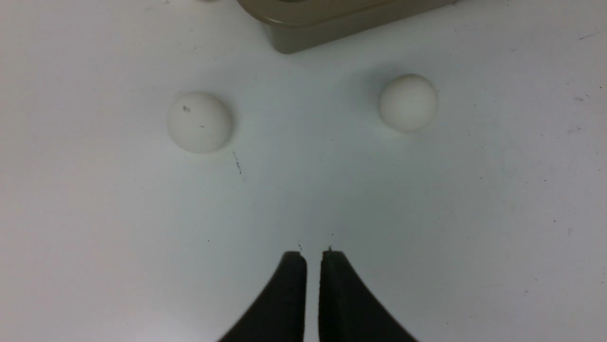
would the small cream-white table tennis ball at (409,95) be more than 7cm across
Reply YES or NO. NO
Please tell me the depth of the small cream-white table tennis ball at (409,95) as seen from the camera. 28.8cm
